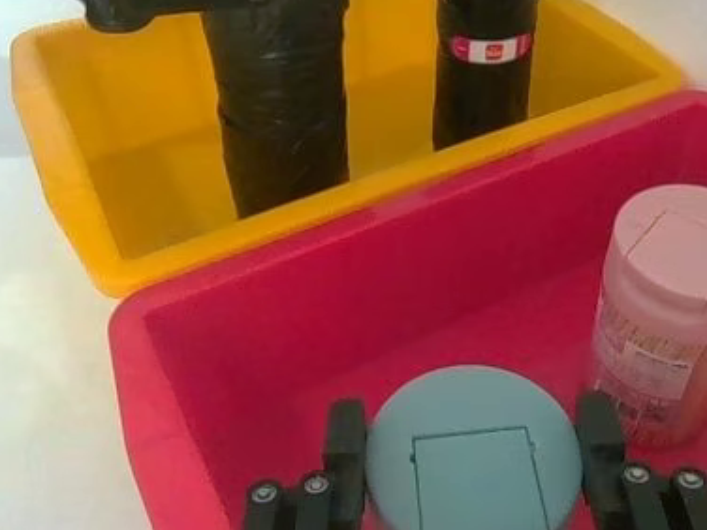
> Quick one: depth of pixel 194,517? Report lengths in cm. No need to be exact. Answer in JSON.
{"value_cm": 17}
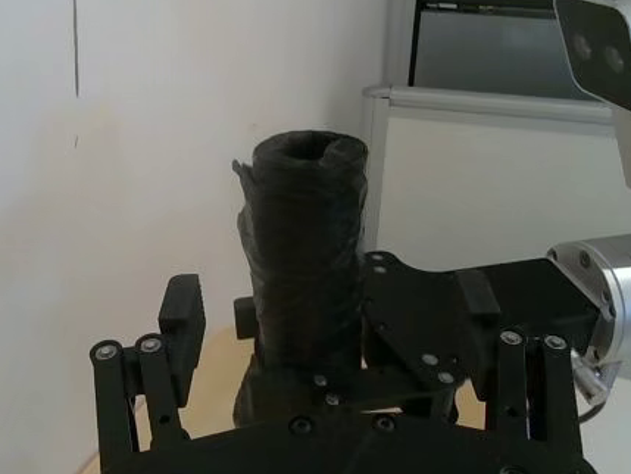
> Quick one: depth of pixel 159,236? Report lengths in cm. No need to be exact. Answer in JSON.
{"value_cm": 38}
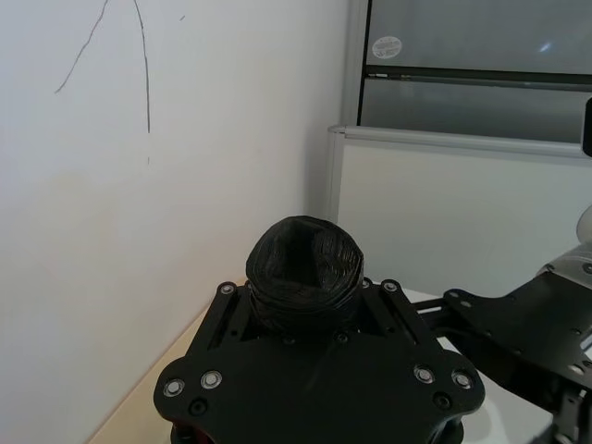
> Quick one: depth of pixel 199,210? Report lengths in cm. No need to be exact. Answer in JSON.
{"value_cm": 38}
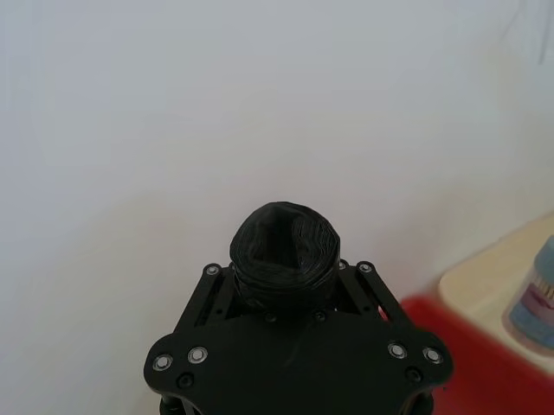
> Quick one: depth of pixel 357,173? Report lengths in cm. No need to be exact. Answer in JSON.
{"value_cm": 36}
